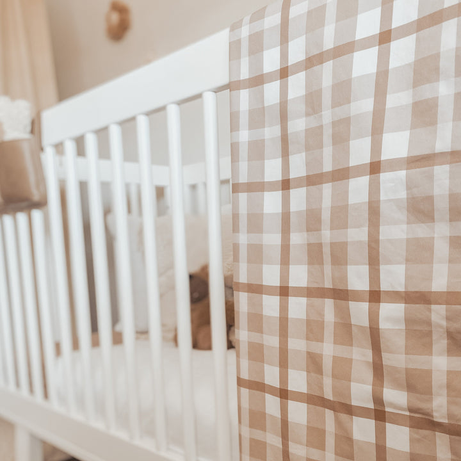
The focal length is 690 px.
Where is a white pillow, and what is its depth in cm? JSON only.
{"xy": [167, 262], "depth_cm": 172.2}
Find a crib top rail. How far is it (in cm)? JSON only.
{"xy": [142, 90], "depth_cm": 124.9}
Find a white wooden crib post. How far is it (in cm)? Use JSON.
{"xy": [152, 276], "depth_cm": 125.4}
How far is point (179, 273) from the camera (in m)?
1.198
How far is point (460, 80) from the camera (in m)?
0.887
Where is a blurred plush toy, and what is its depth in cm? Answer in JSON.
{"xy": [205, 310], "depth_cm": 166.6}
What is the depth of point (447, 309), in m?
0.903
